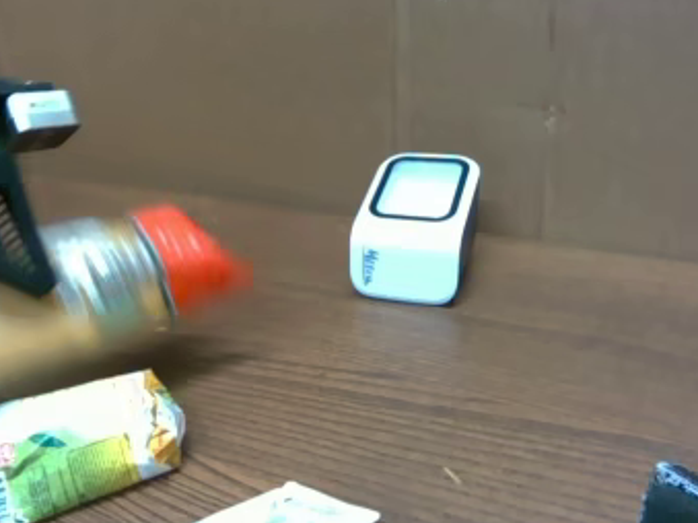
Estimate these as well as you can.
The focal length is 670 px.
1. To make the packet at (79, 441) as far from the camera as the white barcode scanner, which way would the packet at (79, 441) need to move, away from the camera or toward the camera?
away from the camera
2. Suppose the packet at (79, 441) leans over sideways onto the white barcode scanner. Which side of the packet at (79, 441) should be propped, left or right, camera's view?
right
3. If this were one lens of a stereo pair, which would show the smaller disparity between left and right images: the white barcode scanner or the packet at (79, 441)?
the white barcode scanner
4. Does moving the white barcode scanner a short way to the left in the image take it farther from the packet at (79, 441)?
no
